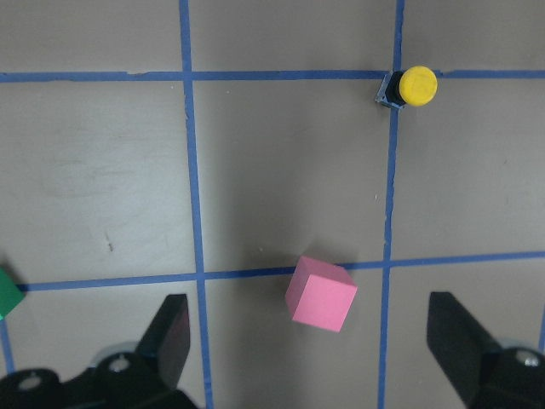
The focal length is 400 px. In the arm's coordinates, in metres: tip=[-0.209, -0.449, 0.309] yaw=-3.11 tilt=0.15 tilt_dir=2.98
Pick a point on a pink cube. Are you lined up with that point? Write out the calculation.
Pink cube: at (322, 290)
Spot straight below the gripper: (256, 174)
Error right in the image ≈ 0.065 m
Error up in the image ≈ -0.122 m
Image right, in the arm's axes = (cos(yaw), sin(yaw)) = (cos(-3.11), sin(-3.11)) = (-1.000, -0.032)
Image up, in the arm's axes = (-sin(yaw), cos(yaw)) = (0.032, -1.000)
Move = error right × image right + error up × image up = 0.065 × (-1.000, -0.032) + (-0.122) × (0.032, -1.000) = (-0.069, 0.120) m
New position = tip + move = (-0.209, -0.449) + (-0.069, 0.120) = (-0.278, -0.329) m
Length of the move = √((-0.069)² + 0.120²) = 0.138 m
Lined up (within 0.02 m)? 0.138 ≥ 0.02, so no
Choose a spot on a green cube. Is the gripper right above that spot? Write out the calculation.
Green cube: at (10, 294)
Spot straight below the gripper: (256, 174)
Error right in the image ≈ -0.281 m
Error up in the image ≈ -0.122 m
Image right, in the arm's axes = (cos(yaw), sin(yaw)) = (cos(-3.11), sin(-3.11)) = (-1.000, -0.032)
Image up, in the arm's axes = (-sin(yaw), cos(yaw)) = (0.032, -1.000)
Move = error right × image right + error up × image up = -0.281 × (-1.000, -0.032) + (-0.122) × (0.032, -1.000) = (0.277, 0.131) m
New position = tip + move = (-0.209, -0.449) + (0.277, 0.131) = (0.068, -0.318) m
Length of the move = √(0.277² + 0.131²) = 0.306 m
Lined up (within 0.02 m)? 0.306 ≥ 0.02, so no
